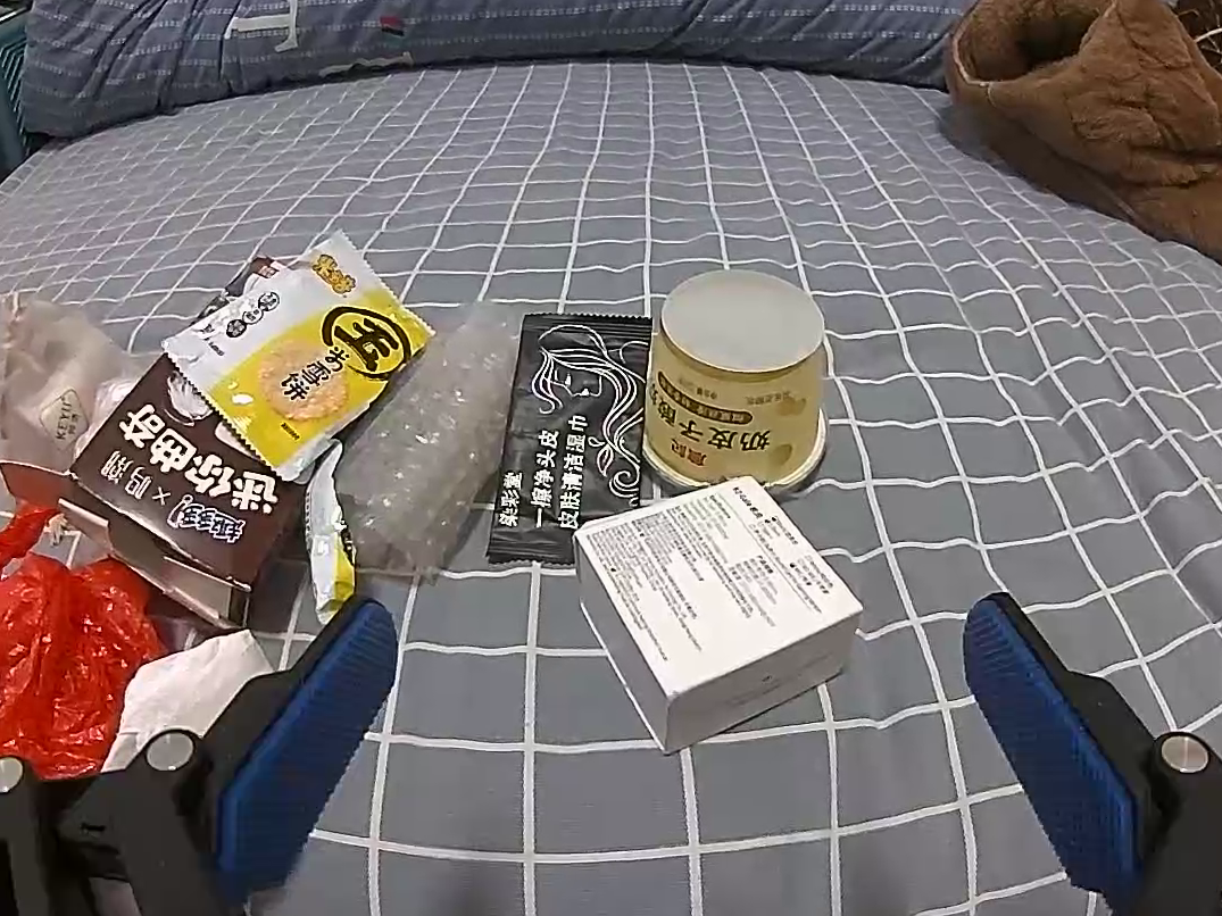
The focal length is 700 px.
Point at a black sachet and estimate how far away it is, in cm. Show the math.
Location: (570, 433)
Edge pixels: (504, 431), (641, 452)
Size in pixels = √((641 - 504)² + (452 - 431)²) = 139 px
Real size ≈ 5.9 cm
Distance from the camera = focal length × real size / size in pixels = 700 × 5.9 / 139 = 29.7 cm
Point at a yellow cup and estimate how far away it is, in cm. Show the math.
Location: (740, 382)
Edge pixels: (646, 379), (826, 383)
Size in pixels = √((826 - 646)² + (383 - 379)²) = 180 px
Real size ≈ 7.2 cm
Distance from the camera = focal length × real size / size in pixels = 700 × 7.2 / 180 = 28.0 cm
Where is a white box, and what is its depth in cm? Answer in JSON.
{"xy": [717, 615], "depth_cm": 20.2}
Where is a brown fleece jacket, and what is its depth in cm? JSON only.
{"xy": [1149, 138], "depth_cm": 49.3}
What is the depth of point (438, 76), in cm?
78.7
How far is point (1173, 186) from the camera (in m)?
0.519
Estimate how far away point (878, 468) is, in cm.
31.0
